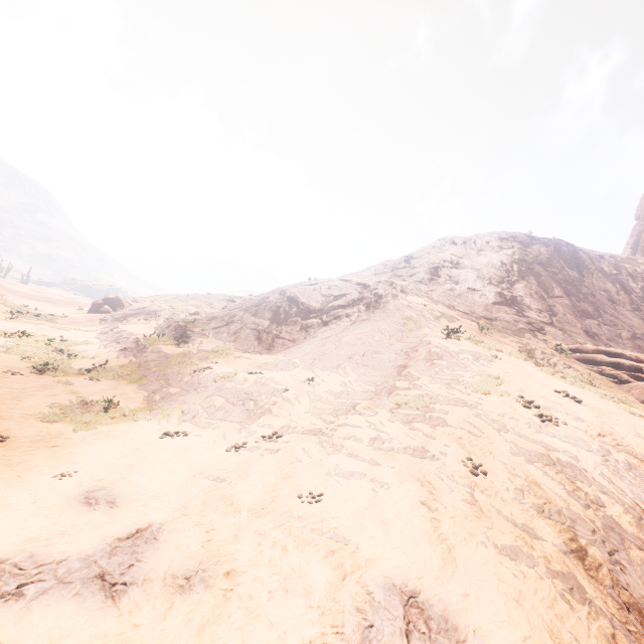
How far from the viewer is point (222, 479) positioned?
6.88m

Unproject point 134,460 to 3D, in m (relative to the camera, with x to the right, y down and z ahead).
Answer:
(-4.68, 3.45, 8.03)

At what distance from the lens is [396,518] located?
5547mm

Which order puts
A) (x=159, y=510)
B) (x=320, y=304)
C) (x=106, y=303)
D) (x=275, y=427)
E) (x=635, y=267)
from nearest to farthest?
(x=159, y=510)
(x=275, y=427)
(x=320, y=304)
(x=106, y=303)
(x=635, y=267)

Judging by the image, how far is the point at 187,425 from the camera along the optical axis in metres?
11.0

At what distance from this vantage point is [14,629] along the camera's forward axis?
3557 mm

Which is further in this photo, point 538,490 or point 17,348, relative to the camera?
point 17,348

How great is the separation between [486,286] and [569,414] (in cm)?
2116

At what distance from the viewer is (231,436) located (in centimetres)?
977

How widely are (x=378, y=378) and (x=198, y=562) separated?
32.1 feet

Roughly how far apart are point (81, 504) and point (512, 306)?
1124 inches

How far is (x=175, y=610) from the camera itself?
3879mm

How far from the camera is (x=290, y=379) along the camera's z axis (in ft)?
45.0

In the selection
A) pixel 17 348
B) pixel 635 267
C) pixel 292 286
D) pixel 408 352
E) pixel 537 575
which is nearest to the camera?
pixel 537 575

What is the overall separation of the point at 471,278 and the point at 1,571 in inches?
1266

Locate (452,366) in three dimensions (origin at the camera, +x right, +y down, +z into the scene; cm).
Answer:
(537, 184, 1326)

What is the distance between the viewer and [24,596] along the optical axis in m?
3.92

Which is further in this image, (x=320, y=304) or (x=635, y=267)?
(x=635, y=267)

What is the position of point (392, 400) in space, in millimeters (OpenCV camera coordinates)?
(2382, 2652, 10812)

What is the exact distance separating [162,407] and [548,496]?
12.2m

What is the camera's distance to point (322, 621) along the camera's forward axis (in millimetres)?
3840

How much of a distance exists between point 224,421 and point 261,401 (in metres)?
1.44

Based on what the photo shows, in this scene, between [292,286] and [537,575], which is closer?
[537,575]
